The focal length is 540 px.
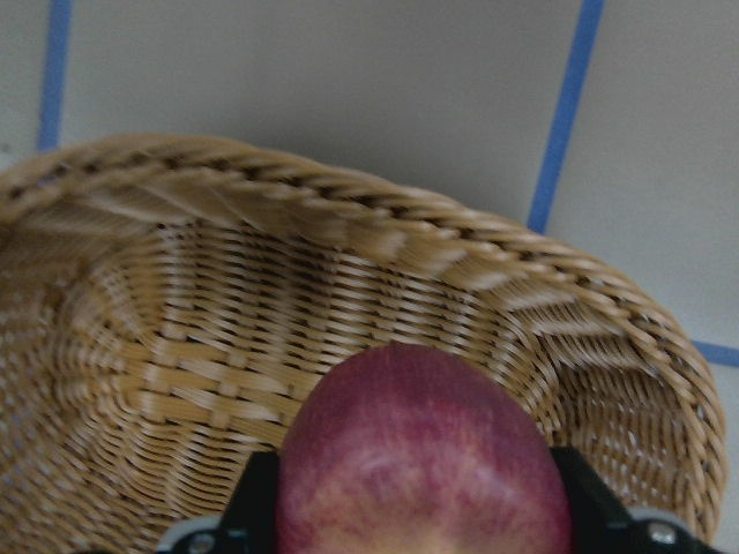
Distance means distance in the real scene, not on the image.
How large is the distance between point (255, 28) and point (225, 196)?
0.287 feet

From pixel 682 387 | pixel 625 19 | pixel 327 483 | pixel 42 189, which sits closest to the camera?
pixel 327 483

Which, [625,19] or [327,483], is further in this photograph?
[625,19]

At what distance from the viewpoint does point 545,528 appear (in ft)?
0.41

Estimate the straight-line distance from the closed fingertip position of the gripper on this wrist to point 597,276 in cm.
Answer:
10.0

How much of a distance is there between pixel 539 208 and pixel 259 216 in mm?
134

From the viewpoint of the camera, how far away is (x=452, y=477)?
0.410 ft

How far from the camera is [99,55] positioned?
242 mm

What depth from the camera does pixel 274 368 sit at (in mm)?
263

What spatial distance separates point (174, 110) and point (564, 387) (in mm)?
230

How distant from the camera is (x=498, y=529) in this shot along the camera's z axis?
0.12 metres

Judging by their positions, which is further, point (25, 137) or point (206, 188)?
point (25, 137)

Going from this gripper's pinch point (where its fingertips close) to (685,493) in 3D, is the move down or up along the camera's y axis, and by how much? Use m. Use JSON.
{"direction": "down", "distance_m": 0.034}

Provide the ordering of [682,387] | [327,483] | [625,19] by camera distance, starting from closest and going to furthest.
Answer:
[327,483] < [682,387] < [625,19]

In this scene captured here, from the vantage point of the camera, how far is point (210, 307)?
256 mm

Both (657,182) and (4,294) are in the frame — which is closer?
(4,294)

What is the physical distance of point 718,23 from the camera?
0.24 metres

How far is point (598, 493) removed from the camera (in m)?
0.12

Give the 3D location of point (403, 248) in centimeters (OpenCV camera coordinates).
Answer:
(1.3, -1.2, 22.7)

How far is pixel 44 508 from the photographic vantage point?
0.26 metres

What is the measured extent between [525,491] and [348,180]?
0.371 feet

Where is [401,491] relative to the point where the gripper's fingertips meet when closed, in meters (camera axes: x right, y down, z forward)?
(-0.005, -0.008, -0.036)

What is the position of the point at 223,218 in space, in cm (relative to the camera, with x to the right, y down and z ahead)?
(-6.7, -2.6, 24.1)

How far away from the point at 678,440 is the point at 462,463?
0.486 ft

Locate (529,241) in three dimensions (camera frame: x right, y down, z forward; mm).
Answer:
(57, -13, 194)

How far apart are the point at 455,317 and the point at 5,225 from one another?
18.9 centimetres

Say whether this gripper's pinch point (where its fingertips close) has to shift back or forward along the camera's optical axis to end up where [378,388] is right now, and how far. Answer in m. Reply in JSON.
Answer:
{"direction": "back", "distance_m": 0.019}
